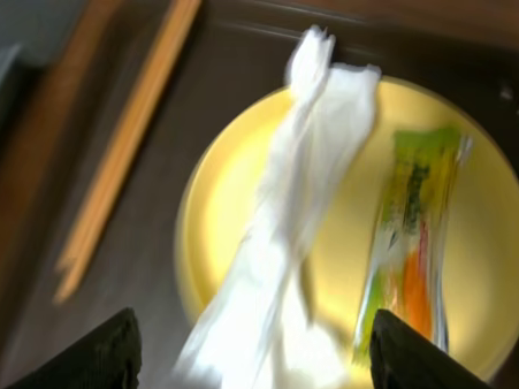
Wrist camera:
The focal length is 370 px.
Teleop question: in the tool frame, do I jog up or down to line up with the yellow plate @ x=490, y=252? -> It's down.
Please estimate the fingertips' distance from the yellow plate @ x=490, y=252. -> The gap is 16.8 centimetres.
